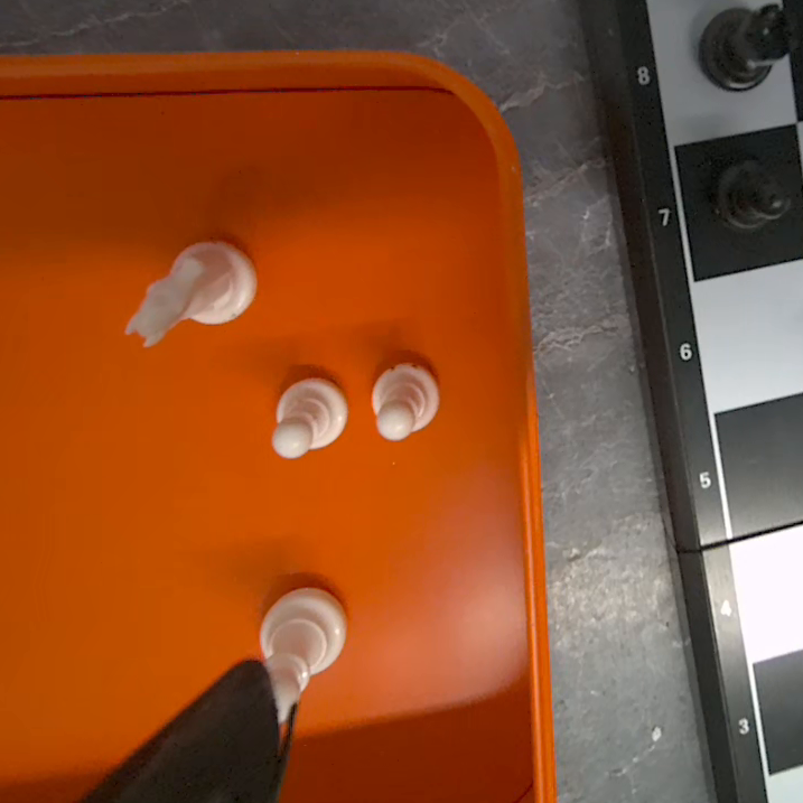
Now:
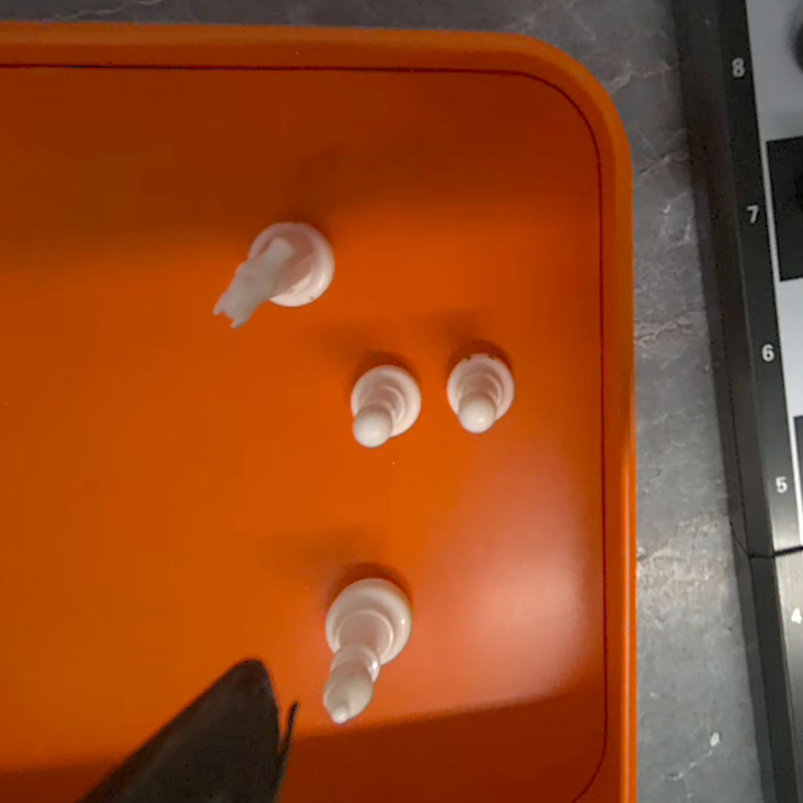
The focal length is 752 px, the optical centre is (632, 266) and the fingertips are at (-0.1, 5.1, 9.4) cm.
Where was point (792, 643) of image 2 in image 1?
[722, 635]
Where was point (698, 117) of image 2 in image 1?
[610, 124]
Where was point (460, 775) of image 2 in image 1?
[401, 779]
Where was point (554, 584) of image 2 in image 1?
[483, 586]
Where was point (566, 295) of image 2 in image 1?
[486, 302]
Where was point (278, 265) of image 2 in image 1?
[188, 284]
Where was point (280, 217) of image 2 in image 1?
[199, 238]
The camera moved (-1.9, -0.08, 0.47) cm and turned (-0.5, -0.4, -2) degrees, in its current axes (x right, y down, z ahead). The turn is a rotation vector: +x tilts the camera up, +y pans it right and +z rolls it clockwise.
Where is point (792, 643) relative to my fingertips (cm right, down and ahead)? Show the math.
Match in image 1: (722, 635)
Lens distortion: small
Without the rotation = (722, 635) rotated by (0.5, 0.4, 2) degrees = (714, 630)
Shift in x = 714 - 792 = -78 px
Pixels from centre = 714 - 632 = 82 px
Depth = (focal length · move right - pixels from centre · move ahead) / shift = (752 · (-1.9) - 82 · 0.47) / (-78) = (-1428.8 - 38.54) / (-78) = -1467.34 / (-78) = 18.8 cm
Right of the camera ≈ 4.0 cm
Down from the camera ≈ 8.8 cm
From the fingertips = (right, down, depth) - fingertips = (4.0, 8.8, 18.8) - (-0.1, 5.1, 9.4) = (4.1, 3.7, 9.4) cm
Would closing now pinch that exact spot? no
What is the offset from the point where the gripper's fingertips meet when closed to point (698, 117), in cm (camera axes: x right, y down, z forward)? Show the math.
Match in image 1: (610, 124)
Lens distortion: small
Without the rotation = (610, 124) rotated by (0.5, 0.4, 2) degrees = (620, 117)
Shift in x = 620 - 698 = -78 px
Pixels from centre = 620 - 632 = -12 px
Depth = (focal length · move right - pixels from centre · move ahead) / shift = (752 · (-1.9) - (-12) · 0.47) / (-78) = (-1428.8 - (-5.64)) / (-78) = -1423.16 / (-78) = 18.2 cm
Right of the camera ≈ 1.6 cm
Down from the camera ≈ -3.4 cm
From the fingertips = (right, down, depth) - fingertips = (1.6, -3.4, 18.2) - (-0.1, 5.1, 9.4) = (1.7, -8.5, 8.8) cm
Would closing now pinch that exact spot? no
